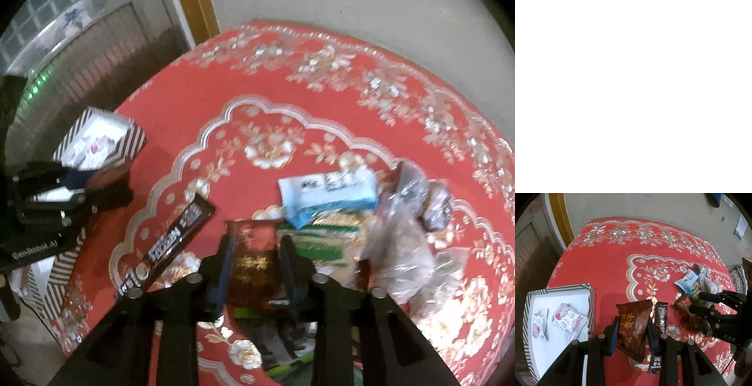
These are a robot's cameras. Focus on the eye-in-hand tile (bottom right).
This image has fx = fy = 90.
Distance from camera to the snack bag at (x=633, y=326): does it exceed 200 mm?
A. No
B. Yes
A.
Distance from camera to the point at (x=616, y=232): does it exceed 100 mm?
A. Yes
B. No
A.
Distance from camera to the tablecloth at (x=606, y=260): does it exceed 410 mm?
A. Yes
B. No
B.
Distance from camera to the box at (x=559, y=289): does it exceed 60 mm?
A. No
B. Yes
B.
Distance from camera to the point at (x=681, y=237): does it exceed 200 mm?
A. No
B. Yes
B.
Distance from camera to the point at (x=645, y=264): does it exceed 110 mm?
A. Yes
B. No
A.
